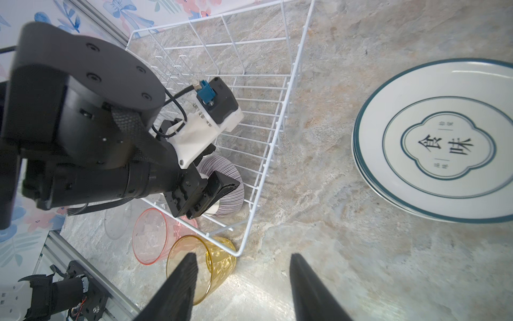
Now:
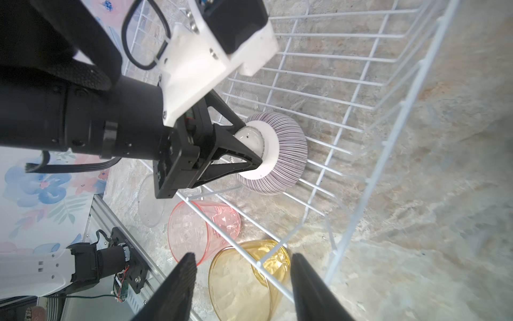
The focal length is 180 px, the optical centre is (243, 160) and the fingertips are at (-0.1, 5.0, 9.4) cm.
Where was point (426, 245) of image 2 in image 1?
[316, 219]
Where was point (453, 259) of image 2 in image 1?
[329, 224]
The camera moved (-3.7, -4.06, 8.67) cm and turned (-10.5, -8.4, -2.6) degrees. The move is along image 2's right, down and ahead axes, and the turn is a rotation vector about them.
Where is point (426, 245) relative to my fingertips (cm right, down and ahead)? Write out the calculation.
Match in image 1: (316, 219)
Lens distortion: small
With the camera's turn undone = (316, 219) rotated by (10.5, 8.4, 2.6) degrees = (343, 191)
Disparity in x = 343 - 426 = -83 px
Pixels from centre = 343 - 243 = 100 px
Depth = (focal length · move right - pixels from centre · move ahead) / disparity = (180 · (-3.7) - 100 · 8.67) / (-83) = (-666 - 867) / (-83) = -1533 / (-83) = 18.5 cm
Right of the camera ≈ 18.9 cm
Down from the camera ≈ 8.2 cm
Offset = (right, down, depth) - fingertips = (18.9, 8.2, 18.5) - (-0.1, 5.0, 9.4) = (19.0, 3.2, 9.1) cm
Between the fingers? no
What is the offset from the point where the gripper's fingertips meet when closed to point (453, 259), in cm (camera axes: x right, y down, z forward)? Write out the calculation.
Match in image 1: (329, 224)
Lens distortion: small
With the camera's turn undone = (329, 224) rotated by (10.5, 8.4, 2.6) degrees = (356, 197)
Disparity in x = 356 - 453 = -97 px
Pixels from centre = 356 - 243 = 113 px
Depth = (focal length · move right - pixels from centre · move ahead) / disparity = (180 · (-3.7) - 113 · 8.67) / (-97) = (-666 - 979.71) / (-97) = -1645.71 / (-97) = 17.0 cm
Right of the camera ≈ 19.9 cm
Down from the camera ≈ 8.8 cm
Offset = (right, down, depth) - fingertips = (19.9, 8.8, 17.0) - (-0.1, 5.0, 9.4) = (20.0, 3.8, 7.6) cm
Between the fingers? no
